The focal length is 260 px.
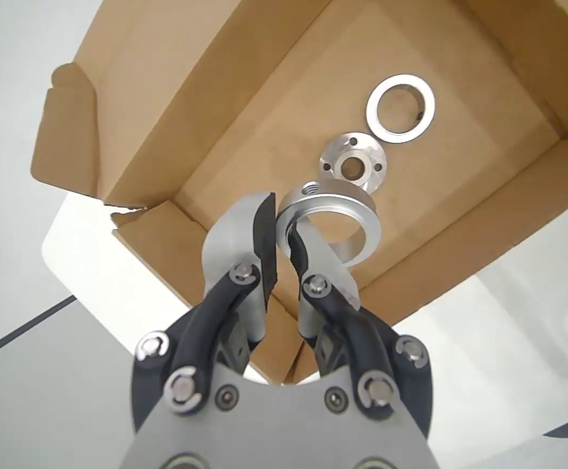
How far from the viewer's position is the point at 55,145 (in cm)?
22.3

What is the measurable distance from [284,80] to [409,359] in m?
0.22

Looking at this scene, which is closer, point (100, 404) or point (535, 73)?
point (535, 73)

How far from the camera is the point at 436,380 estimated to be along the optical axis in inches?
10.93

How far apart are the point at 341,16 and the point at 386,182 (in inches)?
5.35

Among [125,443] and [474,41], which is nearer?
[474,41]

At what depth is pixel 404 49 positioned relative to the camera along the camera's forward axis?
18.4 centimetres

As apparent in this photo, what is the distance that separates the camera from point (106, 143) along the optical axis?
23.3 cm

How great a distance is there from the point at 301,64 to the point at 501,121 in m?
0.16

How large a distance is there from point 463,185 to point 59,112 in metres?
0.40

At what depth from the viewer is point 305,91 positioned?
0.686 ft

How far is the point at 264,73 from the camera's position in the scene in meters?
0.20

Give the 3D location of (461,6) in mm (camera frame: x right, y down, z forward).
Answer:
(128, -164, 165)

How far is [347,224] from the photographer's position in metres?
0.24

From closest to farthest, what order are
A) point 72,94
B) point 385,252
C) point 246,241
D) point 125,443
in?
point 246,241 < point 385,252 < point 72,94 < point 125,443

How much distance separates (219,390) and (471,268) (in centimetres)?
18.2

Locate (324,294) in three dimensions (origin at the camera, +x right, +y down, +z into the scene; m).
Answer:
(0.013, 0.019, 0.085)

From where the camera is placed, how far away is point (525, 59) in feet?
0.52

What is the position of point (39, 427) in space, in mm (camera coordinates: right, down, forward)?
(-417, 330, 406)

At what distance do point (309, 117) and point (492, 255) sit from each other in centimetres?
17.0

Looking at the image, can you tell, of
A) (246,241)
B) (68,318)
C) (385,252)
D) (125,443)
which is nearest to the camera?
(246,241)

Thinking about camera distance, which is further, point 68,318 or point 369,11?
point 68,318

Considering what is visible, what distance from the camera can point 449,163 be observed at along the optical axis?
0.20 m
